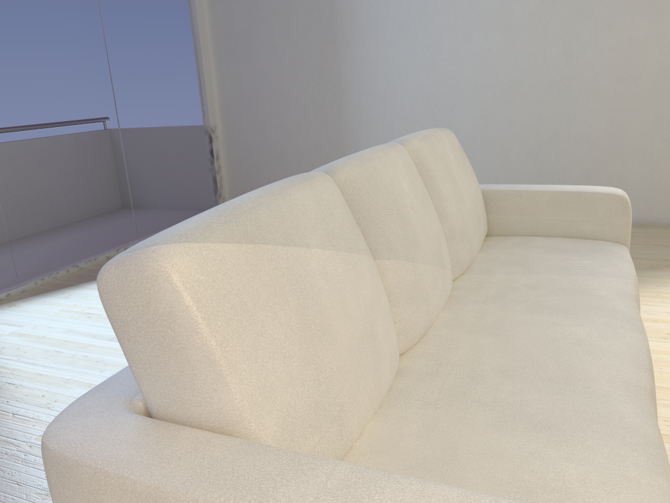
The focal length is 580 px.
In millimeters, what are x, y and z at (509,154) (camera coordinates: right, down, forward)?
(1243, -693, 4137)

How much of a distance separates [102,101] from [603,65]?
3.29 meters

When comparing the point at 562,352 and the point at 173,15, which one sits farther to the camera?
the point at 173,15

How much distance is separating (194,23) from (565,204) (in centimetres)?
354

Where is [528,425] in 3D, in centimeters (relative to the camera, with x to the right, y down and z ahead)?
(37, 33, 112)

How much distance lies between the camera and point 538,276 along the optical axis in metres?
1.93

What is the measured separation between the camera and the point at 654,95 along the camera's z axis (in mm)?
3684

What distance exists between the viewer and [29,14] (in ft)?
11.0

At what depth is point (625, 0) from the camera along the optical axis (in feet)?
11.8

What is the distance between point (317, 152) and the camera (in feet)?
15.5

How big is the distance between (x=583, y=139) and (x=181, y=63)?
3056 millimetres

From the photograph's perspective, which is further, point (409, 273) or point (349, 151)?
point (349, 151)

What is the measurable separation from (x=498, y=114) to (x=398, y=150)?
2624 mm

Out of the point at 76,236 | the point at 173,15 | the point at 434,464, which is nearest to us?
the point at 434,464

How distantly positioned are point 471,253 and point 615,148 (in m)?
2.33

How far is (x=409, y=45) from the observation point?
4.20 meters

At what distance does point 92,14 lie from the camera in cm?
376

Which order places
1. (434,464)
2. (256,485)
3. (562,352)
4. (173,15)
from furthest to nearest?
(173,15)
(562,352)
(434,464)
(256,485)

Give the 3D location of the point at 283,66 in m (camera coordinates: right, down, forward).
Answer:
(-0.41, -1.48, 4.64)

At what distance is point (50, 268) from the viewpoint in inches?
140

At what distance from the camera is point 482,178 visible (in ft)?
14.0

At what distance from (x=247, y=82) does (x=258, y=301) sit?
4193 mm

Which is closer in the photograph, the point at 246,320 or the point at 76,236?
the point at 246,320
